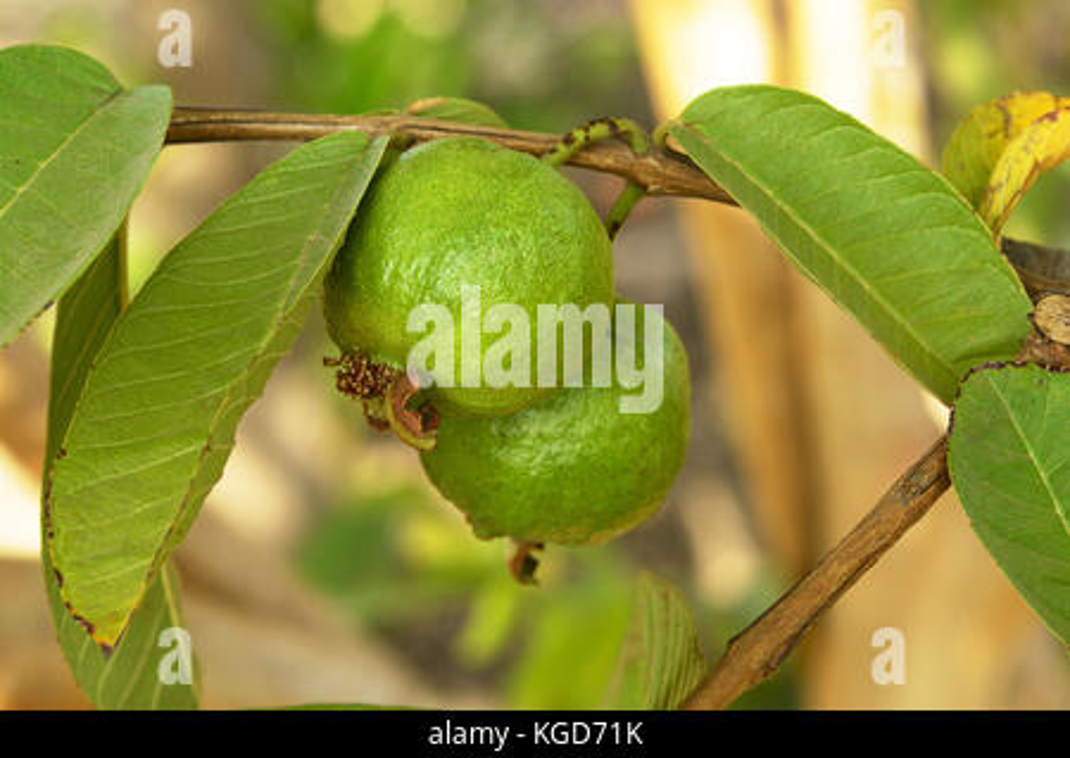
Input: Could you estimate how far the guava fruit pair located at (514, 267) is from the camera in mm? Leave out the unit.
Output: 347
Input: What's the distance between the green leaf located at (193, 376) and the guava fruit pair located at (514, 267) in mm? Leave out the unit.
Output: 62
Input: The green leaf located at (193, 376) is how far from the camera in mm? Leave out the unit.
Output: 335
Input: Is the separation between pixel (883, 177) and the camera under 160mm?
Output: nope
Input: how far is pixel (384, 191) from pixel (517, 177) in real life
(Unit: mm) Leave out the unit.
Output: 26
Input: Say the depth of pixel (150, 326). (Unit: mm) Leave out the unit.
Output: 341
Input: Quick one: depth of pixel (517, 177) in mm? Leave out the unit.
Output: 354
